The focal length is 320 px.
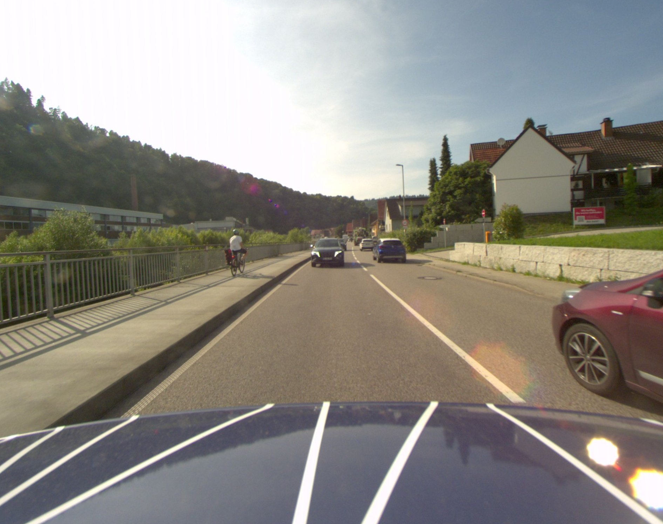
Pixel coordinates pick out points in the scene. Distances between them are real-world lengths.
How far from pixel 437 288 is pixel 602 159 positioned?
1191 inches

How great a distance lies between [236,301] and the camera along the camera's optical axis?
7.91 meters

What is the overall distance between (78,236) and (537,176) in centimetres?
4818

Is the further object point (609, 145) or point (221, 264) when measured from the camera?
point (609, 145)

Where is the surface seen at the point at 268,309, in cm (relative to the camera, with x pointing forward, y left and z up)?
(781, 155, -115)

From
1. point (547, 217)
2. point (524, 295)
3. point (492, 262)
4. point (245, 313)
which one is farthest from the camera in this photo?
point (547, 217)

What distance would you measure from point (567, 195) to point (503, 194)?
4.96m

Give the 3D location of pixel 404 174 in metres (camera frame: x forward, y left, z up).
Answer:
(28.80, -6.58, 8.00)

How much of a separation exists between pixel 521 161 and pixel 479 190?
3919mm

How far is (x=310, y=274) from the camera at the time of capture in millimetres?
15275

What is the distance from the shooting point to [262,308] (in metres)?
8.00

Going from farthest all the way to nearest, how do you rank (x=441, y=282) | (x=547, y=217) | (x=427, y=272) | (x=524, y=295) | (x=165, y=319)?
(x=547, y=217)
(x=427, y=272)
(x=441, y=282)
(x=524, y=295)
(x=165, y=319)

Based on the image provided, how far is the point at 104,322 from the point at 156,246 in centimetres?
5214

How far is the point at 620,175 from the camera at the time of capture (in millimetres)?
27561

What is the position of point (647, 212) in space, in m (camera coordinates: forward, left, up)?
(24.94, -24.47, 3.88)

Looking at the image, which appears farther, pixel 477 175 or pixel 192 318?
pixel 477 175

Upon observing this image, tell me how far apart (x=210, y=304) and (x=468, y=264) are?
510 inches

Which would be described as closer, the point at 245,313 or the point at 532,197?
the point at 245,313

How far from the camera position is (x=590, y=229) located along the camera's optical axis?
2410 centimetres

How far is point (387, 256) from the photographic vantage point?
18.9 m

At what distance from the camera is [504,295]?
367 inches

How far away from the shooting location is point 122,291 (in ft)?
25.6

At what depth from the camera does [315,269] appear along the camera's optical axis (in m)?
17.8
